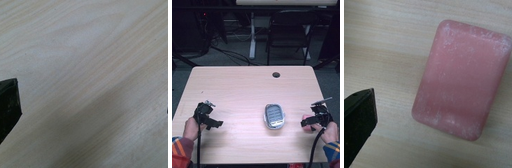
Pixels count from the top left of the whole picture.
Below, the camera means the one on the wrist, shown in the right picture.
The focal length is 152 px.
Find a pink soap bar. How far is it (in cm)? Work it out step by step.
Location: (462, 78)
Edges: (444, 131), (478, 27)
Size in the image = sqrt((478 - 444)**2 + (131 - 27)**2) = 109 px
True size ~ 7.4 cm
Distance = focal length * true size / size in the image = 152 * 7.4 / 109 = 10.3 cm
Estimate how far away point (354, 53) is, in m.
0.147
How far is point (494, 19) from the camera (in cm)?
12.4
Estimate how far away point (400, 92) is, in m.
0.141
